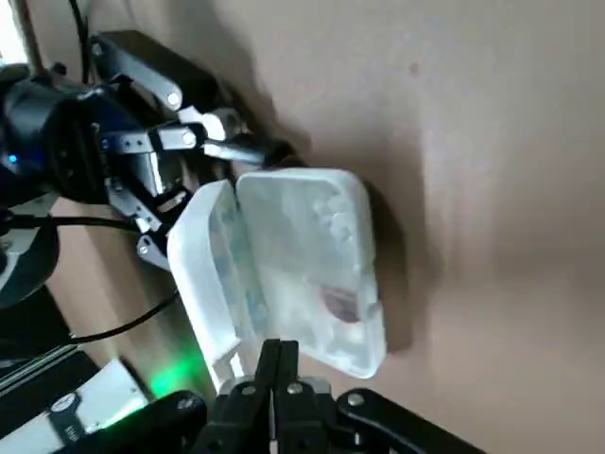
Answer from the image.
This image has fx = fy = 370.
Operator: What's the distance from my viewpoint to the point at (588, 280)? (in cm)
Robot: Roughly 11.8cm
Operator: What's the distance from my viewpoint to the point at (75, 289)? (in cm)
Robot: Roughly 79.6cm
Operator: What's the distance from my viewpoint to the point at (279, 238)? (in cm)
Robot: Roughly 19.7cm
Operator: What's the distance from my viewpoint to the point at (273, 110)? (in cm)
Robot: Roughly 18.0cm
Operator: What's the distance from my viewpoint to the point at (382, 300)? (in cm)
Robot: Roughly 18.3cm
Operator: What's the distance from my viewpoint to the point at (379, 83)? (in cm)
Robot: Roughly 13.8cm
